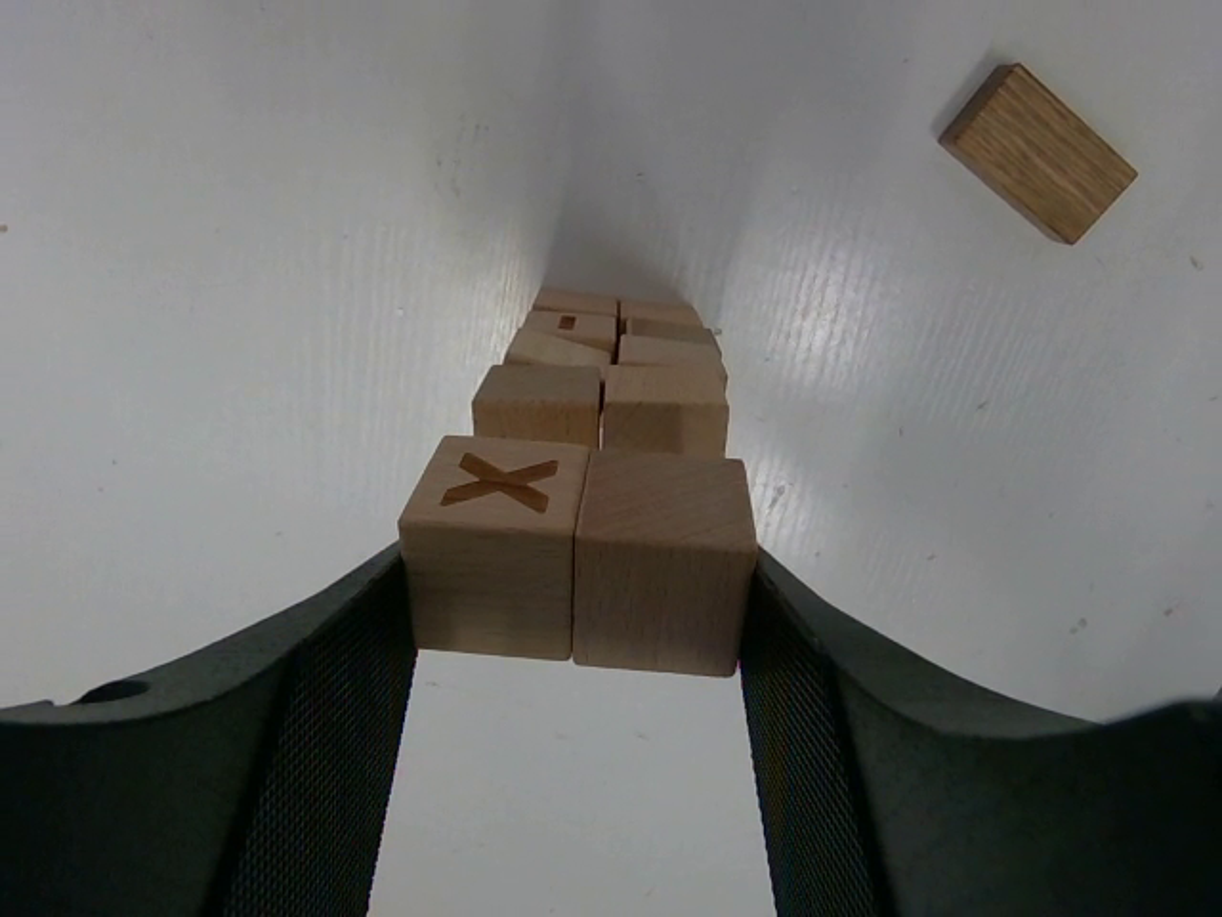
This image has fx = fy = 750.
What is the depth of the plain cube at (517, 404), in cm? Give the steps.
True span ≈ 3.0 cm
Opposite edges: (472, 403), (598, 408)
Apparent span = √((598 - 472)² + (408 - 403)²) = 126 px
Depth = focal length · true span / apparent span = 750 · 3.0 / 126 = 17.9 cm
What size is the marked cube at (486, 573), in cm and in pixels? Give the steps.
True span ≈ 4.0 cm
Opposite edges: (480, 653), (498, 440)
Apparent span = √((498 - 480)² + (653 - 440)²) = 214 px
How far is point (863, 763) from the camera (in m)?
0.07
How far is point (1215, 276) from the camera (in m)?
0.28
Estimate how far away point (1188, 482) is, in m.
0.31
